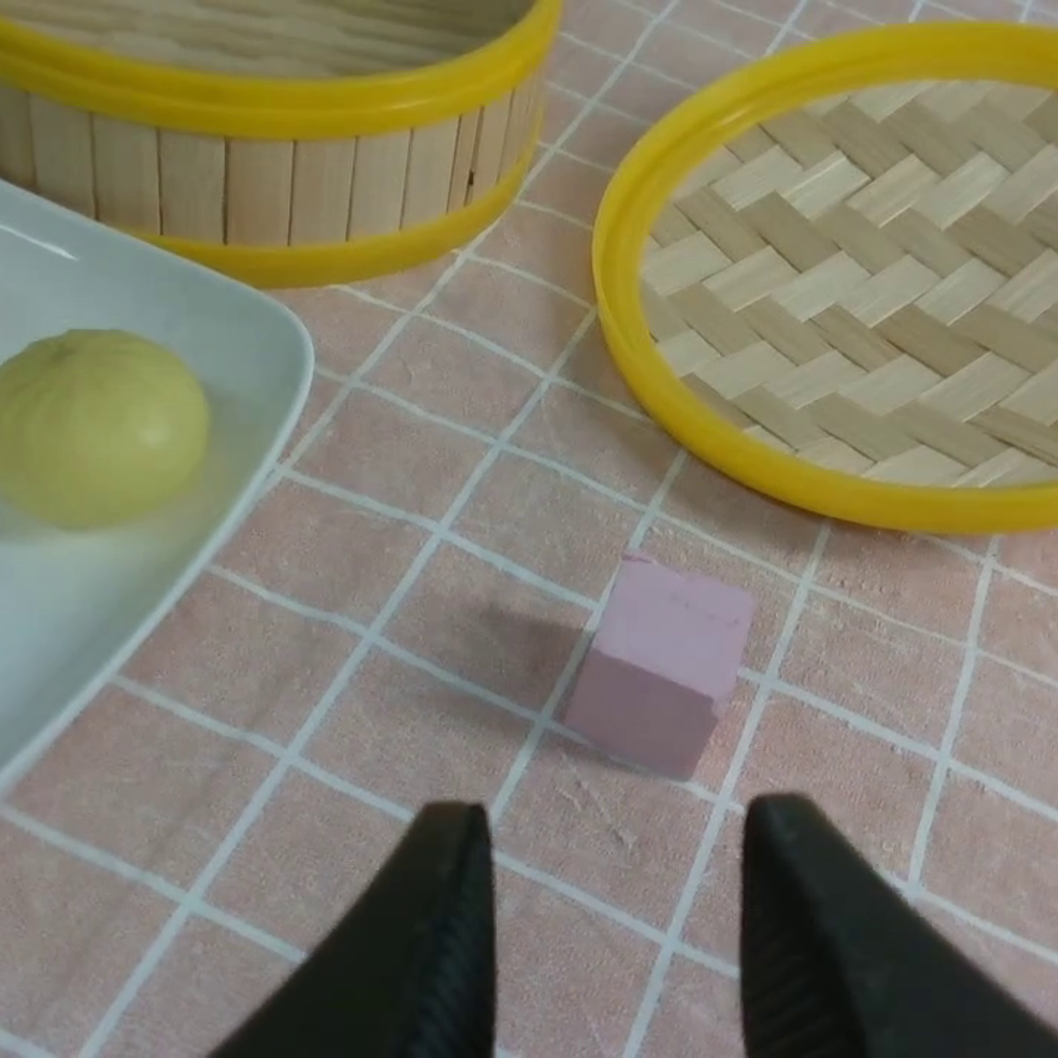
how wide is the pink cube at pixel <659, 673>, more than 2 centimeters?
Yes.
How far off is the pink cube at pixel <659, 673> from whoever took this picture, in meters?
Depth: 0.303 meters.
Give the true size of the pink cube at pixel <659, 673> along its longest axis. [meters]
Roughly 0.048 meters.
